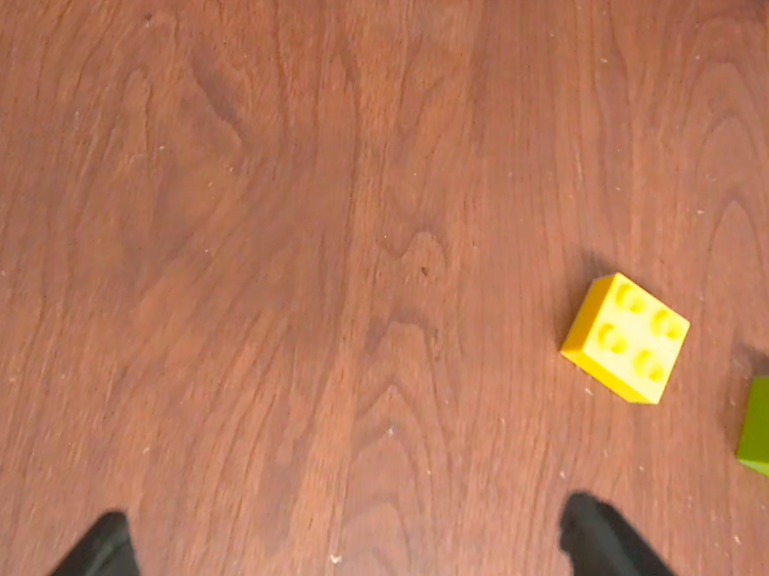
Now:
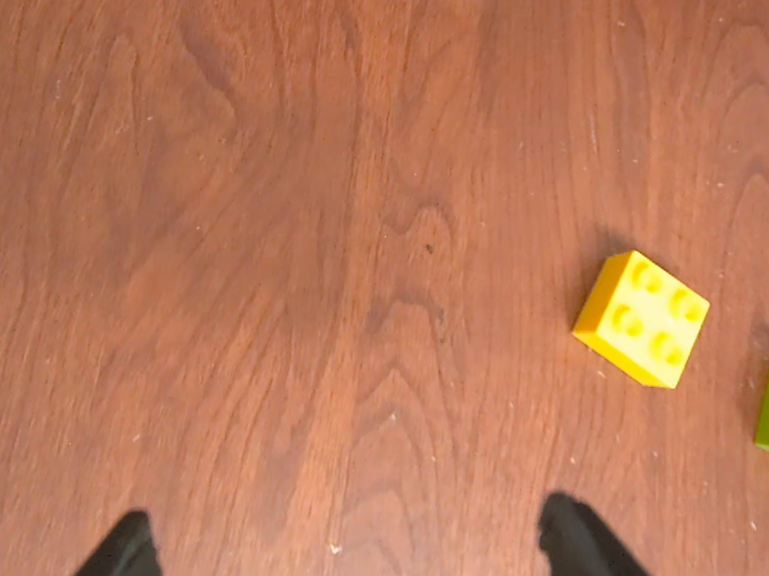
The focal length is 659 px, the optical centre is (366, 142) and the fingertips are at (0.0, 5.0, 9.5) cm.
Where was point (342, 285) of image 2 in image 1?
[343, 305]
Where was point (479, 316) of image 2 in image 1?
[472, 336]
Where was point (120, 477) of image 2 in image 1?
[131, 488]
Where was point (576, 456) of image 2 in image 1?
[565, 471]
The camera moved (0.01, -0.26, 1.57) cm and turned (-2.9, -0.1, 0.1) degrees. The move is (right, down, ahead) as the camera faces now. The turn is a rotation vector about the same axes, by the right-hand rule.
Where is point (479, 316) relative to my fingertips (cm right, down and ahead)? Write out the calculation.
In image 1: (472, 336)
Lens distortion: small, but non-square pixels can throw off triangulation
Depth ≈ 23.5 cm
Right of the camera ≈ 4.0 cm
Down from the camera ≈ 5.8 cm
From the fingertips = (right, down, depth) - fingertips = (4.0, 5.8, 23.5) - (0.0, 5.0, 9.5) = (4.0, 0.8, 14.0) cm
Between the fingers? no
